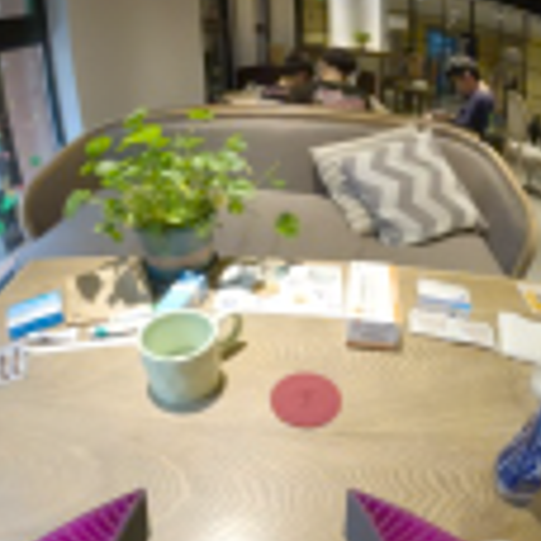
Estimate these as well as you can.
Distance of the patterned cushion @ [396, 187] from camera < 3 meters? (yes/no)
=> yes
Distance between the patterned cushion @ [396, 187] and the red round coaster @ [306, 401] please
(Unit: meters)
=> 1.011 meters
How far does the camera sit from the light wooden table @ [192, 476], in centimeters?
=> 35.3 centimeters
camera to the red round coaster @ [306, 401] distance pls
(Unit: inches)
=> 17.1 inches
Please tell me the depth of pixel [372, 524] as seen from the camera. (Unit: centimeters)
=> 10.6 centimeters
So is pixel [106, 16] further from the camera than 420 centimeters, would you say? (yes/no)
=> no
